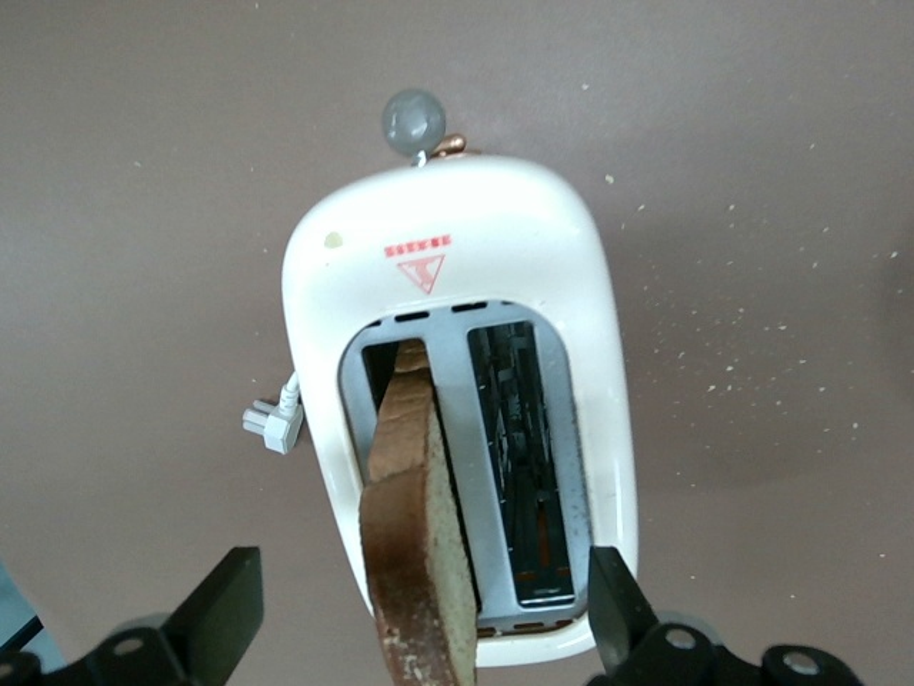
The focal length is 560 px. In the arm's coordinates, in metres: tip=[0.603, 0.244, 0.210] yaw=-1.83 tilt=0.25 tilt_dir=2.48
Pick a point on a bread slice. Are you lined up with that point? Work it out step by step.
Bread slice: at (417, 568)
Going straight down, the gripper lands at: (426, 558)
Gap right in the picture ≈ -0.002 m
Gap up in the picture ≈ 0.003 m
Picture right, in the arm's axes = (cos(yaw), sin(yaw)) = (cos(-1.83), sin(-1.83)) = (-0.256, -0.967)
Picture up, in the arm's axes = (-sin(yaw), cos(yaw)) = (0.967, -0.256)
Move = gap right · picture right + gap up · picture up = -0.002 · (-0.256, -0.967) + 0.003 · (0.967, -0.256) = (0.003, 0.001) m
Target = tip + move = (0.603, 0.244) + (0.003, 0.001) = (0.606, 0.245) m
Length of the move = √(0.003² + 0.001²) = 0.003 m
Lined up (within 0.02 m)? 0.003 < 0.02, so yes
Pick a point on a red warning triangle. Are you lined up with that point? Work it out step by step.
Red warning triangle: at (423, 270)
Going straight down, the gripper lands at: (426, 558)
Gap right in the picture ≈ -0.009 m
Gap up in the picture ≈ 0.075 m
Picture right, in the arm's axes = (cos(yaw), sin(yaw)) = (cos(-1.83), sin(-1.83)) = (-0.256, -0.967)
Picture up, in the arm's axes = (-sin(yaw), cos(yaw)) = (0.967, -0.256)
Move = gap right · picture right + gap up · picture up = -0.009 · (-0.256, -0.967) + 0.075 · (0.967, -0.256) = (0.075, -0.010) m
Target = tip + move = (0.603, 0.244) + (0.075, -0.010) = (0.678, 0.234) m
Length of the move = √(0.075² + (-0.010)²) = 0.076 m
Lined up (within 0.02 m)? 0.076 ≥ 0.02, so no
